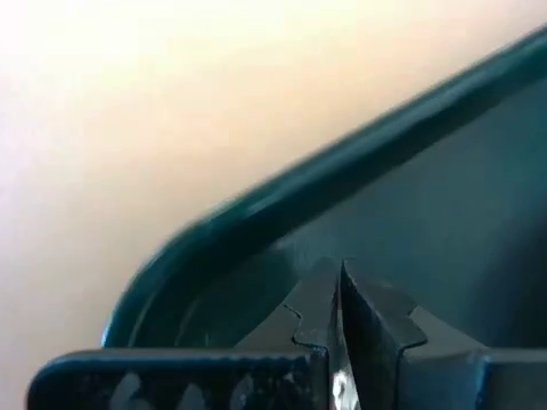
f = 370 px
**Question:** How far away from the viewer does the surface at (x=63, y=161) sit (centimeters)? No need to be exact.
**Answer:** The camera sees the surface at (x=63, y=161) at a depth of 16 centimeters.

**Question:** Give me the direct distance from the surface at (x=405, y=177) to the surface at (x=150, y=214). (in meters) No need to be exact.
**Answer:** The surface at (x=405, y=177) and the surface at (x=150, y=214) sit about 0.11 meters from each other.

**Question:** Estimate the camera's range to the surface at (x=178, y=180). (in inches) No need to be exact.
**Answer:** The distance between the lens and the surface at (x=178, y=180) is 6 inches.

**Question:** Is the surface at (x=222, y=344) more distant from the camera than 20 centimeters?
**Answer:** Nope

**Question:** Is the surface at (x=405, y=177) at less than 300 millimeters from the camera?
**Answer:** Yep

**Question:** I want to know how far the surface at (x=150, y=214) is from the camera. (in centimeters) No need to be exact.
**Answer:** From the lens, the surface at (x=150, y=214) is about 16 centimeters away.

